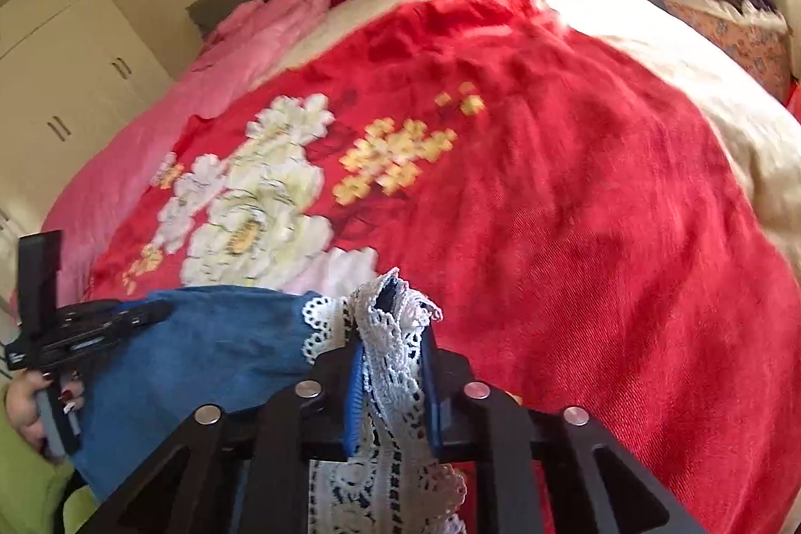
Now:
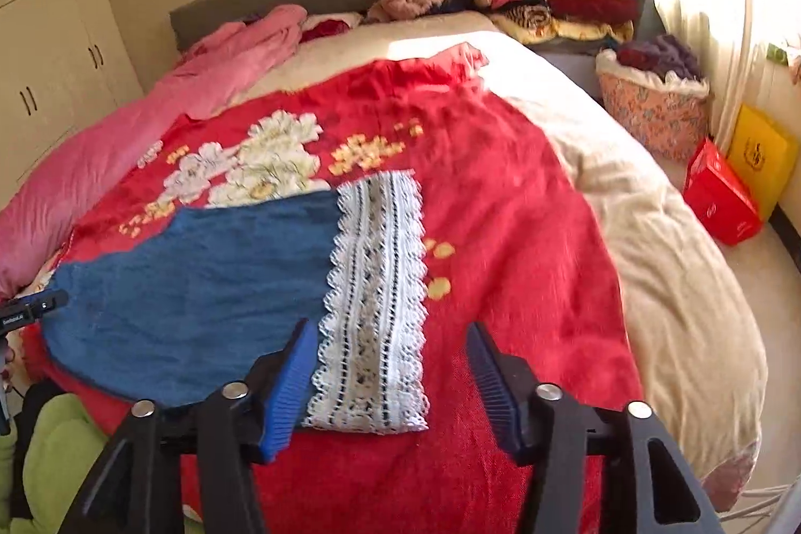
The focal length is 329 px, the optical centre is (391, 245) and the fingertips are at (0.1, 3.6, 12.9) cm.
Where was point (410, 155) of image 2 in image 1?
[465, 162]
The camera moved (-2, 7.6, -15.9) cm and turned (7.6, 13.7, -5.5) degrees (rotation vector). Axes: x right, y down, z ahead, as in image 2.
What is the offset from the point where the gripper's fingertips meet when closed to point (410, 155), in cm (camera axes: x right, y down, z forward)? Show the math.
Match in image 1: (465, 162)
Lens distortion: small
Corrected for the turn = (465, 162) rotated by (-7.6, -13.7, 5.5) degrees = (390, 212)
Disparity in y = 212 - 155 = 57 px
Pixels from centre = 212 - 245 = -33 px
Depth = (focal length * move down - pixels from centre * move ahead) / disparity = (329 * 7.6 - (-33) * (-15.9)) / 57 = (2500.4 - 524.7) / 57 = 1975.7 / 57 = 34.7 cm
Right of the camera: about 2.1 cm
Down from the camera: about -9.7 cm
Offset = (right, down, depth) - fingertips = (2.1, -9.7, 34.7) - (0.1, 3.6, 12.9) = (2.0, -13.3, 21.8) cm
Would closing now pinch that exact spot? no
